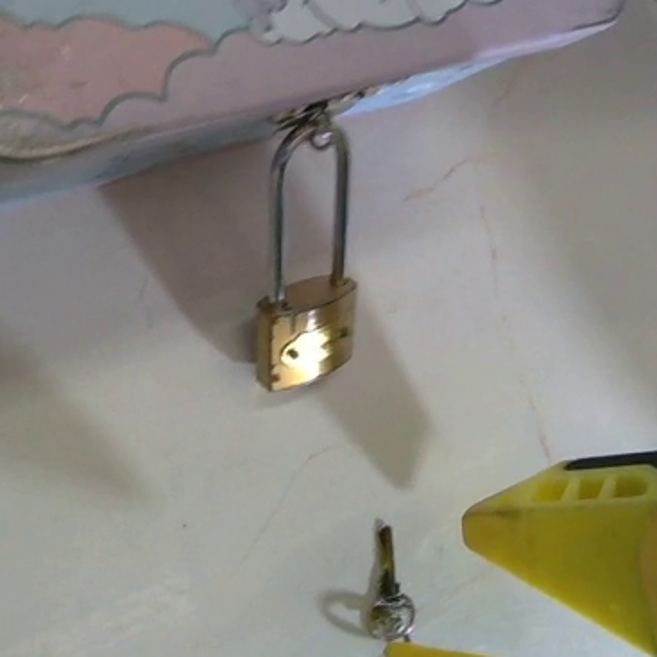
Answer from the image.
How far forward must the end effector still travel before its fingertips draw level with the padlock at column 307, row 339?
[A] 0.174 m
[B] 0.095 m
B
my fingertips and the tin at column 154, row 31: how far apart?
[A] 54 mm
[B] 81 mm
B
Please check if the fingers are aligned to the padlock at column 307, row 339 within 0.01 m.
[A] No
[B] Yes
A
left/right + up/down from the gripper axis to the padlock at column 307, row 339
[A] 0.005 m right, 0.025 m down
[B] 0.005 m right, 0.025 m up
A
